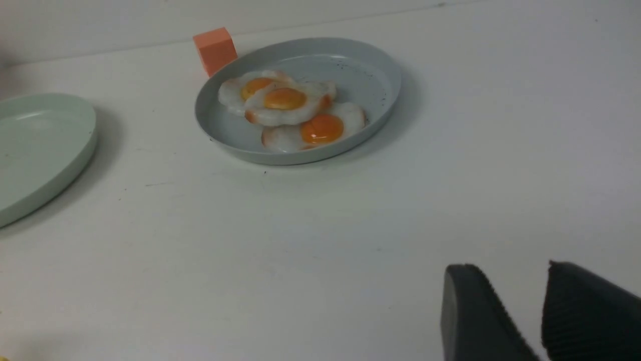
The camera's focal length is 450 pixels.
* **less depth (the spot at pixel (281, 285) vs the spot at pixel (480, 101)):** spot at pixel (281, 285)
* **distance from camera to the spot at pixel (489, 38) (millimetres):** 467
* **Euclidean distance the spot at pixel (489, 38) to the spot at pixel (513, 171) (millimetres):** 198
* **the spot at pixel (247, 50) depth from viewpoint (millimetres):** 525
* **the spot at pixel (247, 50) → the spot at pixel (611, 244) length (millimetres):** 413
